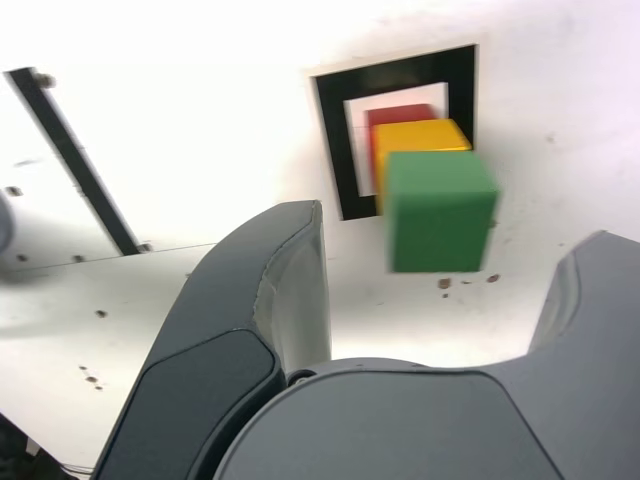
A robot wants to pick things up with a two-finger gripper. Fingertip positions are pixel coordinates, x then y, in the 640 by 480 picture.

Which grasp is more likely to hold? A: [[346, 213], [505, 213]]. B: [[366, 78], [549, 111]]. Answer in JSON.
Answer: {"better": "A", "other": "misses"}

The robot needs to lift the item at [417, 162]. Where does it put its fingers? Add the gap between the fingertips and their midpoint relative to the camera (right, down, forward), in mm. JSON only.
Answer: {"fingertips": [[348, 191], [505, 203]], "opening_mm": 74, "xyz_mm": [52, -20, 183]}

